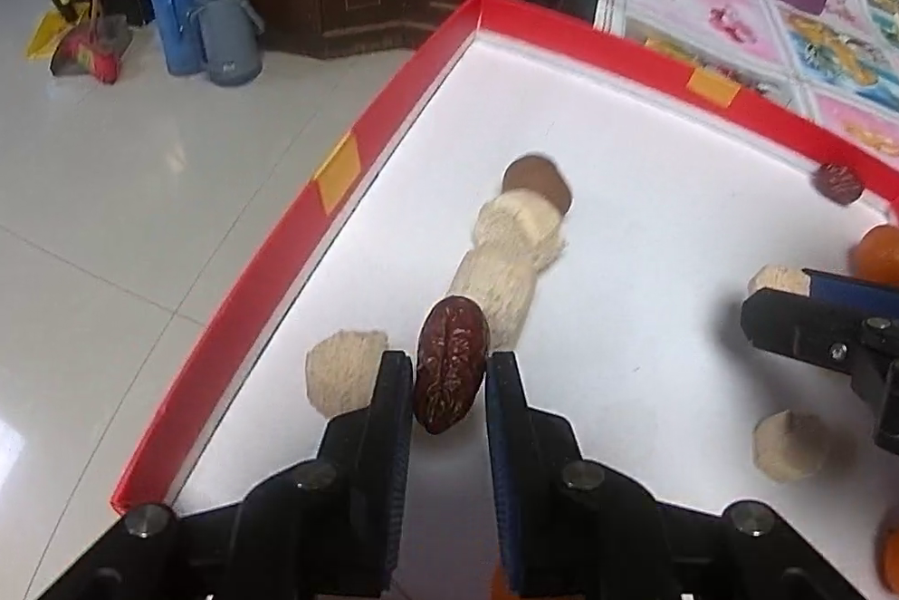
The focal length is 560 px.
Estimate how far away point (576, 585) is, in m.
0.066
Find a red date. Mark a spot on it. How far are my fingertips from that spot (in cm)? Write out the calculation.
Where the fingertips would meet: pixel (447, 369), depth ≈ 13.1 cm
Red date: pixel (449, 374), depth ≈ 12.0 cm
Ahead = object depth - fingertip depth = 12.0 - 13.1 = -1.1 cm
Right of the fingertips ≈ 0.0 cm
Down from the fingertips ≈ -0.2 cm
Distance = √(ahead² + right² + down²) = √((-1.1)² + 0.0² + (-0.2)²) = 1.1 cm
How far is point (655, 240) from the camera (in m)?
0.203
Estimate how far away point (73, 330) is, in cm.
95.6
